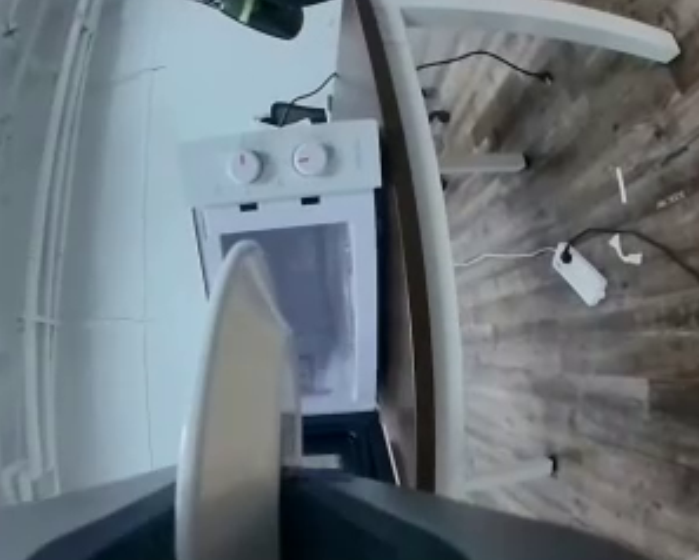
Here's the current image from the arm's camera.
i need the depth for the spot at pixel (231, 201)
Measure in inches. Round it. Roughly 16 in
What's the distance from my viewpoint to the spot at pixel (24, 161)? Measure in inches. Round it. Roughly 83 in
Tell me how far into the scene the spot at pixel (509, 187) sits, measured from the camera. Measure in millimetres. Roughly 1426 mm
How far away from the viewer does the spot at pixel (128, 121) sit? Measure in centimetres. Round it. Roughly 262 cm
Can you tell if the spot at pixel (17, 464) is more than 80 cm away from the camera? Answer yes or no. Yes
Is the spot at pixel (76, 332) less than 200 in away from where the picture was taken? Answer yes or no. Yes
